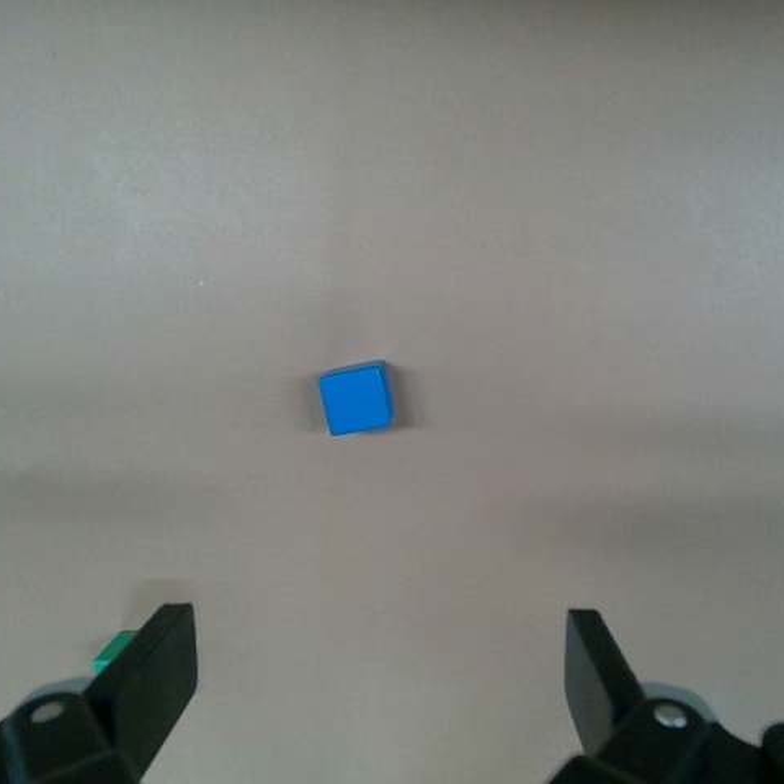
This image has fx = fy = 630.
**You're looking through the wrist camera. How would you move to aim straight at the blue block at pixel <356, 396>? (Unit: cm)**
4.3 cm to the left, 1.9 cm up.

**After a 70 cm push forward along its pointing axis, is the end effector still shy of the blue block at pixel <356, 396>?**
No.

